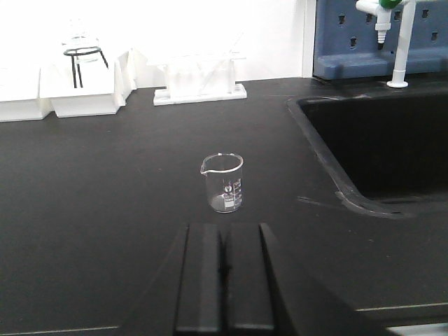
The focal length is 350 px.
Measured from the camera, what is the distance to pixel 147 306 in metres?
0.079

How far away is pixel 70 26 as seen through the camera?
76.2 centimetres

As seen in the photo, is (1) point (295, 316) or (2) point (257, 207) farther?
(2) point (257, 207)

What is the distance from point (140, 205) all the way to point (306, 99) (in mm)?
485

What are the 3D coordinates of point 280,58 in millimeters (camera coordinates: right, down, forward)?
(154, -263, 934)

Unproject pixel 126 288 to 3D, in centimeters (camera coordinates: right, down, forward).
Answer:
(-8.9, 12.2, 32.4)

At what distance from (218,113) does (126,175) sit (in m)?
0.284

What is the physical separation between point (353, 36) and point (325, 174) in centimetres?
54.7

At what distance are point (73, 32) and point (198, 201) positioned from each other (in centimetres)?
54.0

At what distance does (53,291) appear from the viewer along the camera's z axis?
327 millimetres

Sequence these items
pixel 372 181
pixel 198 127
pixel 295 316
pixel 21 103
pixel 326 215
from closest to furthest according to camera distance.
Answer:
pixel 295 316, pixel 326 215, pixel 198 127, pixel 21 103, pixel 372 181

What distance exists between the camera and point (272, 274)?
0.293 ft

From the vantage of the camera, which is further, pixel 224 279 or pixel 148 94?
pixel 148 94

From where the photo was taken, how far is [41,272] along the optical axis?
351 millimetres

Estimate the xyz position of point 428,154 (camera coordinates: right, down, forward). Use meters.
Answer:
(0.479, -0.006, 0.821)

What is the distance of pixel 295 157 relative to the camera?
533 mm

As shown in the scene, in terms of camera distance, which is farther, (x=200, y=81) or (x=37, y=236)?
(x=200, y=81)

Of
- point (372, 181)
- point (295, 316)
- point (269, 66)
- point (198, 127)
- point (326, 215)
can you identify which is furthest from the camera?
point (269, 66)

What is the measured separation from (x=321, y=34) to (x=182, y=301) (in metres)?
0.905

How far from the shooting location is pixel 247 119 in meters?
0.692

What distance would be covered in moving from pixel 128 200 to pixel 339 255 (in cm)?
26.9

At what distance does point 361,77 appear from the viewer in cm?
85.5

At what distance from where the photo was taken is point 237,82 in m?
0.951
